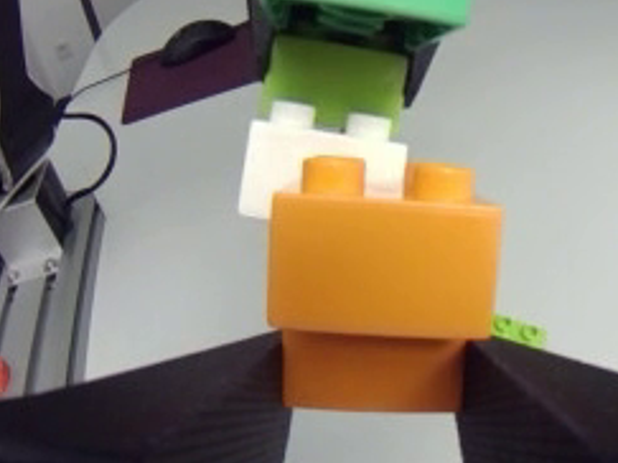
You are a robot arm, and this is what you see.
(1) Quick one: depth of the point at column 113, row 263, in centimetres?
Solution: The point at column 113, row 263 has a depth from the camera of 49.6 centimetres.
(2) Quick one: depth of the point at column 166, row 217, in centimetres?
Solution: The point at column 166, row 217 has a depth from the camera of 52.9 centimetres.
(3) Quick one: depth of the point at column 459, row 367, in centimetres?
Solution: The point at column 459, row 367 has a depth from the camera of 9.8 centimetres.
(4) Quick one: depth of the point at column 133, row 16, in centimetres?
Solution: The point at column 133, row 16 has a depth from the camera of 114.1 centimetres.
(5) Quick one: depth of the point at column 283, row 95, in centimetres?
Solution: The point at column 283, row 95 has a depth from the camera of 12.1 centimetres.
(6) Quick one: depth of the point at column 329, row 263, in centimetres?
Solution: The point at column 329, row 263 has a depth from the camera of 9.1 centimetres.
